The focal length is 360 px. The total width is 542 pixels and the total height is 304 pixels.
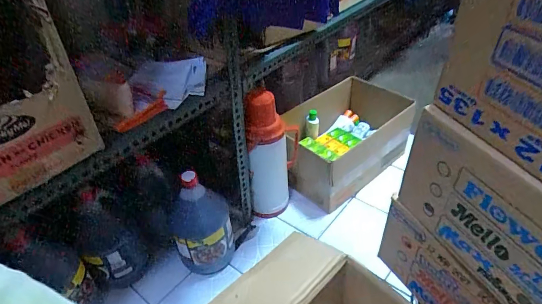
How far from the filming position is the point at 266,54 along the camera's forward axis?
33.01 inches

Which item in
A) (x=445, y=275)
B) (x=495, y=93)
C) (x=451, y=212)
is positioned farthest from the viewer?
(x=445, y=275)

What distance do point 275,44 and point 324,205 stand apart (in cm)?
49.2

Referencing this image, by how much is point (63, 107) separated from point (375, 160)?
0.821 m

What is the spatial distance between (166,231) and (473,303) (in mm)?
607

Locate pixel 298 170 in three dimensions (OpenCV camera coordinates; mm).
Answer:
(77, 52, 1026)

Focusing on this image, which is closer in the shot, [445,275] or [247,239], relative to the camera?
[445,275]

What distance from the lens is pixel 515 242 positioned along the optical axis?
13.15 inches

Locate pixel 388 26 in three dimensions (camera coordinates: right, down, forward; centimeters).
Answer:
(40.1, -42.9, 123.4)

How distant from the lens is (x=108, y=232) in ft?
2.598

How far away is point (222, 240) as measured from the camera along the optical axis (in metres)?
0.873

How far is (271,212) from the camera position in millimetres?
1059

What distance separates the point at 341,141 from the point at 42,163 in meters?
0.857

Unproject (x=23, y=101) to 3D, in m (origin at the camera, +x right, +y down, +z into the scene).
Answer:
(-0.320, -0.065, 0.466)

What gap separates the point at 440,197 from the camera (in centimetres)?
40.6

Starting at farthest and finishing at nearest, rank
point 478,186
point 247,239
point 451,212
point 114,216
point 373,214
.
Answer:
1. point 373,214
2. point 247,239
3. point 114,216
4. point 451,212
5. point 478,186

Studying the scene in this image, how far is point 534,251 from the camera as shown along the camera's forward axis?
0.319 meters

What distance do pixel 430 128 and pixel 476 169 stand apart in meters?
0.065

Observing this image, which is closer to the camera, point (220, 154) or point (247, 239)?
point (220, 154)

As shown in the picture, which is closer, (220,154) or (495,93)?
(495,93)

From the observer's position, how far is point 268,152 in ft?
3.001

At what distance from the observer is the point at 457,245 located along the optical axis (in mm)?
407

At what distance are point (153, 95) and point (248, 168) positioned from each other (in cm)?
35.1
